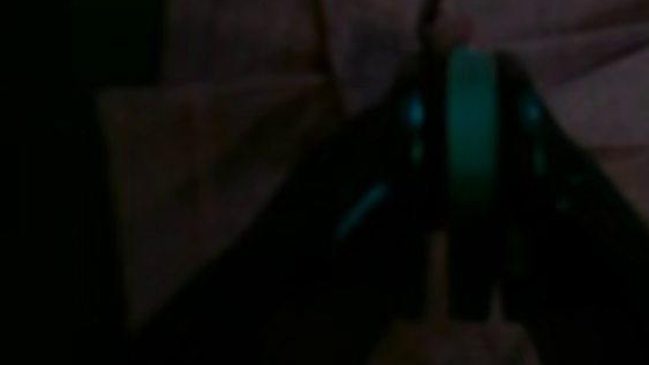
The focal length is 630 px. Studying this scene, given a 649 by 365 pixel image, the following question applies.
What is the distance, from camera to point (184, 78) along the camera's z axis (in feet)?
0.436

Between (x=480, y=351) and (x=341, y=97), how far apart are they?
70 mm

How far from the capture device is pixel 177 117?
13.1 centimetres

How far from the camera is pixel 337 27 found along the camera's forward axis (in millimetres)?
133

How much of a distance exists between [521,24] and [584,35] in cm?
1.6

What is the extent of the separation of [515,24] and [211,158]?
73mm

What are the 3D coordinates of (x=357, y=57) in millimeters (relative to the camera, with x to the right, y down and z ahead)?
(7, -27, 134)

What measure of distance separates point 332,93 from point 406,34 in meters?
0.021

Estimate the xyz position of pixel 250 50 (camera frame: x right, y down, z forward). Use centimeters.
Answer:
(-1.4, -2.7, 13.3)

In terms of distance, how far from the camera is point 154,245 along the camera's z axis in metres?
0.140

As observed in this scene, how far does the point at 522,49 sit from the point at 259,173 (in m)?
0.065

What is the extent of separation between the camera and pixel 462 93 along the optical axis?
9.2 centimetres

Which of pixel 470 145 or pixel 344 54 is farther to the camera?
pixel 344 54

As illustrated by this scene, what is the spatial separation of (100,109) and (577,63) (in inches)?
4.07

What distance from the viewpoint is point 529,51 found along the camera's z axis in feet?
0.457

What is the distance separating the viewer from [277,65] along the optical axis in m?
0.134

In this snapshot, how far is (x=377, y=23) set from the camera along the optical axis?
13.4 centimetres

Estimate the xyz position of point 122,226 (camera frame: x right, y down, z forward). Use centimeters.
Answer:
(-3.9, 0.8, 13.8)

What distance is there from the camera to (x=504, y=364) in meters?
0.153
